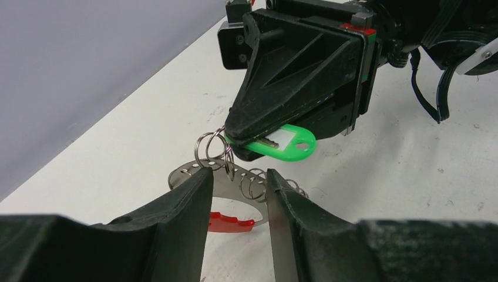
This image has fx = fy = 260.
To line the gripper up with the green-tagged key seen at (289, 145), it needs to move 24 millimeters right.
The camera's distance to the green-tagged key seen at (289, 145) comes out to 115 millimeters.
